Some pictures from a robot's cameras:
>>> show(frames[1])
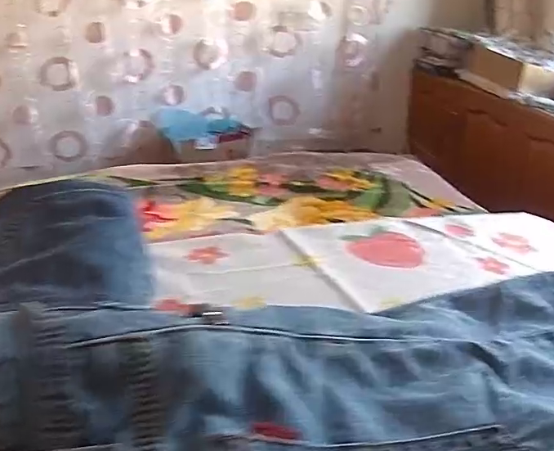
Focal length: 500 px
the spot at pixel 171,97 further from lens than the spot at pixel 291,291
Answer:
Yep.
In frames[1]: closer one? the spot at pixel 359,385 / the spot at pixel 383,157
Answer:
The spot at pixel 359,385.
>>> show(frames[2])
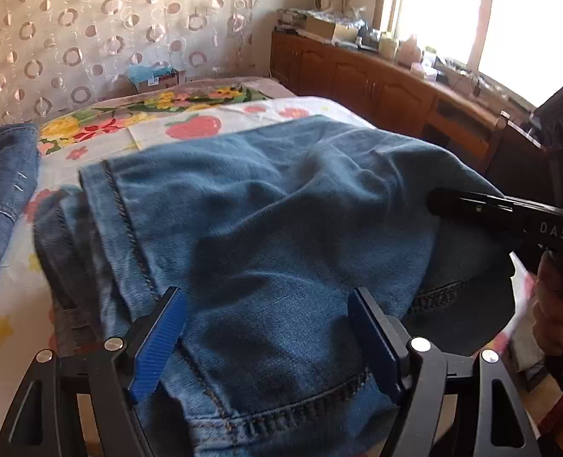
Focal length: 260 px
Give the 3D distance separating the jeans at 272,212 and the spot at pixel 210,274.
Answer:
0.04 m.
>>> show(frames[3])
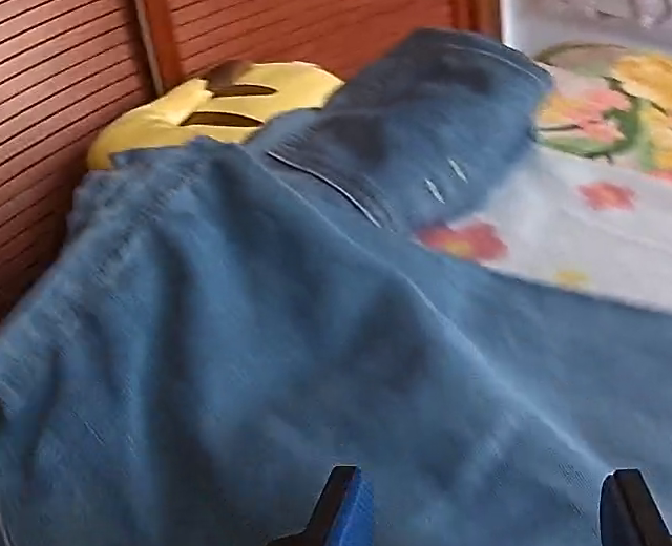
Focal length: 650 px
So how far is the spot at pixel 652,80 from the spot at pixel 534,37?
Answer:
1.13 m.
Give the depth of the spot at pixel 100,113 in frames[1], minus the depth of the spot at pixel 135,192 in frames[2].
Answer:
1.86 m.
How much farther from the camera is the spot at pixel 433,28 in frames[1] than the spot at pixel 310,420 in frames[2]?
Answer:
2.16 m.
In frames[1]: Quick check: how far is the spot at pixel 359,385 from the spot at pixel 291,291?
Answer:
0.16 m.
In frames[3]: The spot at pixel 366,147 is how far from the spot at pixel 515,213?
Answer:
0.09 m.
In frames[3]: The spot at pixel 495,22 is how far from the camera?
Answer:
1.34 m.
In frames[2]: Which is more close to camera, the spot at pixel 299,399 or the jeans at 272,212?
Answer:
The spot at pixel 299,399.
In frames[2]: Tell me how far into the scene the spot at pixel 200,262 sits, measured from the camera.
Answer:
0.12 m.
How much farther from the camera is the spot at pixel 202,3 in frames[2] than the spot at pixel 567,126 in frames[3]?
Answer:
0.23 m.
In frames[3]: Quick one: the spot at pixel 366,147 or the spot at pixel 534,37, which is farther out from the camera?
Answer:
The spot at pixel 534,37.
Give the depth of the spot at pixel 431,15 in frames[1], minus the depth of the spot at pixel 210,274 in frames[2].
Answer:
2.13 m.
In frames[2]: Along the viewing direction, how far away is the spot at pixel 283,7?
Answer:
1.63 m.
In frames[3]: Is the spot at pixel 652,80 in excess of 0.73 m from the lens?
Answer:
Yep.
